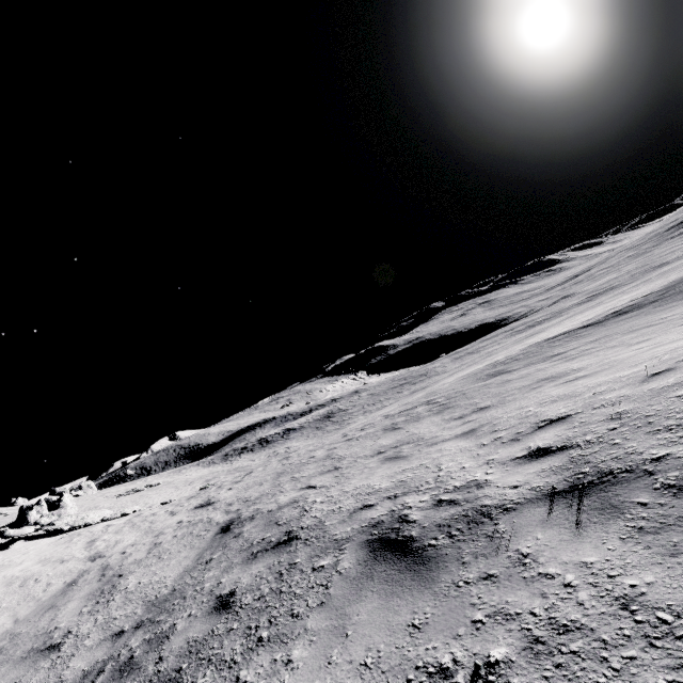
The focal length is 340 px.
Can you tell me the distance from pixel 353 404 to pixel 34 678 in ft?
201

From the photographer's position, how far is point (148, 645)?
13.5 feet

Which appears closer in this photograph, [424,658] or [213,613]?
[424,658]

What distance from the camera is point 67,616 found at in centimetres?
630

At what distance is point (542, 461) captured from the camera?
3.56 m

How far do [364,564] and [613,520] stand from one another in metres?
2.12

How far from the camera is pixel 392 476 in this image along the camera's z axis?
578 centimetres

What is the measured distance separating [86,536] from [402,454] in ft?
41.3

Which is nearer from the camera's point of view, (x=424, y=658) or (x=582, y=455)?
(x=424, y=658)

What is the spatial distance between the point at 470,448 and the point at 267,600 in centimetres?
354

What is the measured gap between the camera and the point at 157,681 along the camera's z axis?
3266mm

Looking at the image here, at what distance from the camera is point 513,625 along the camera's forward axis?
1.83m

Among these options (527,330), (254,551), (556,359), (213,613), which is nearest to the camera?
(213,613)

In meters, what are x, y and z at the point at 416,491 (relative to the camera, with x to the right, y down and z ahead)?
(0.97, 1.94, 4.41)

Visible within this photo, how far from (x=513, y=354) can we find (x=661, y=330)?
1136 cm

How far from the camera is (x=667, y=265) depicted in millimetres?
52688

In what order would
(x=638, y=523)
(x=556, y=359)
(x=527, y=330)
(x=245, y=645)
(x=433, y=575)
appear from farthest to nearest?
1. (x=527, y=330)
2. (x=556, y=359)
3. (x=245, y=645)
4. (x=433, y=575)
5. (x=638, y=523)

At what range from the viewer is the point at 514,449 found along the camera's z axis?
436 centimetres

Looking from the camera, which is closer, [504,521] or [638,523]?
[638,523]

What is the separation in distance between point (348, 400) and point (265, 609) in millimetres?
71303

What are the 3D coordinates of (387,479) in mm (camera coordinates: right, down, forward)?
(772, 2297, 5676)

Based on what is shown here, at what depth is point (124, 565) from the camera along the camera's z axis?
8.02m

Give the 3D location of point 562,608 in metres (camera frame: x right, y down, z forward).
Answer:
(1.15, 1.39, 1.78)
